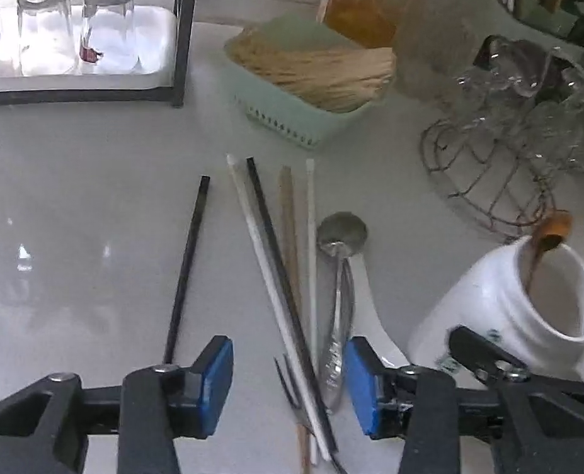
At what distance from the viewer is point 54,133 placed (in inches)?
14.59

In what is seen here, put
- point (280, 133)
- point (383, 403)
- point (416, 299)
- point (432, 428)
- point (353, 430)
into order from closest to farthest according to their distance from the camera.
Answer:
point (432, 428) < point (383, 403) < point (353, 430) < point (416, 299) < point (280, 133)

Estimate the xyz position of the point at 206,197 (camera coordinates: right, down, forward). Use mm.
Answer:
(-67, -31, 369)

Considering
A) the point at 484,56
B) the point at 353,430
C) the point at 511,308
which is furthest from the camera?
the point at 484,56

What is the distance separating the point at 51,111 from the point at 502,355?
0.41m

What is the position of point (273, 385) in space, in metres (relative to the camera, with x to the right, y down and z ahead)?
(-0.012, 0.094, 0.290)

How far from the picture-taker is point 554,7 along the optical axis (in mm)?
452

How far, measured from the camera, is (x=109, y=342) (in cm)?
28.0

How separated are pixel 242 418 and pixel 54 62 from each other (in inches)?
14.44

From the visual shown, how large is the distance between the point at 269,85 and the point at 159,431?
0.34 m

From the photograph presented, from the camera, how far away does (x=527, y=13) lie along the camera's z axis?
0.48m

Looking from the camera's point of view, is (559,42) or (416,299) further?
(559,42)

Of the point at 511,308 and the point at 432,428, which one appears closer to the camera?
the point at 432,428

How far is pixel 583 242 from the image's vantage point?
18.04 inches

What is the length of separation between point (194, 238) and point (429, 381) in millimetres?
265

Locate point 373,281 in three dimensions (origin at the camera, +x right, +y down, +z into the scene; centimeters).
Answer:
(6.3, 3.4, 35.9)

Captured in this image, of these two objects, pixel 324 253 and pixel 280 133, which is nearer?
pixel 324 253

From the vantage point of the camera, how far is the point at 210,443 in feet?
0.85

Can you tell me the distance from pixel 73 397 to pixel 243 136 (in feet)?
1.17

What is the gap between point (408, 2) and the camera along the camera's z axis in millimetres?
462

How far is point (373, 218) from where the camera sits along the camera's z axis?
15.68 inches

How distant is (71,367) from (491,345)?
0.795ft

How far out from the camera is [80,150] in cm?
36.6
